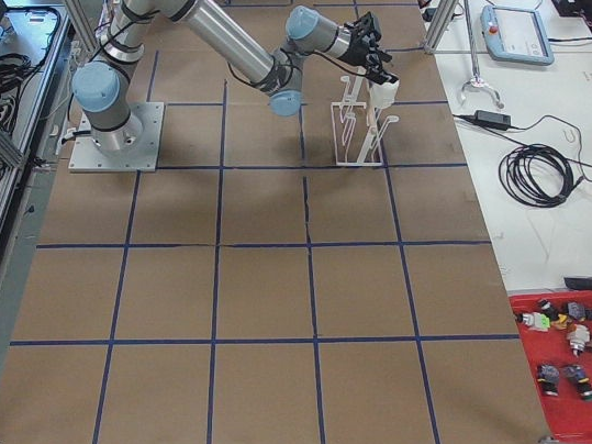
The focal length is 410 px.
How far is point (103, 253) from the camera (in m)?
1.055
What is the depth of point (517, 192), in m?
1.214
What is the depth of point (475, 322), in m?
0.957
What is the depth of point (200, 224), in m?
1.090
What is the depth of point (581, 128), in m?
1.329
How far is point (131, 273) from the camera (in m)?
1.028
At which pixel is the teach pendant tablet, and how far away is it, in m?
(510, 34), 1.518 m
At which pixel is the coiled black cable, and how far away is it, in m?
(517, 182), 1.227 m
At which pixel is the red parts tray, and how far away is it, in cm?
(567, 334), 100.0 cm
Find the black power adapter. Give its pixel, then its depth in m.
(499, 120), 1.332 m
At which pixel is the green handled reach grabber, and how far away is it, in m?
(476, 80), 1.419 m
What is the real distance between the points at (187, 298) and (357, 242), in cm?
45.7
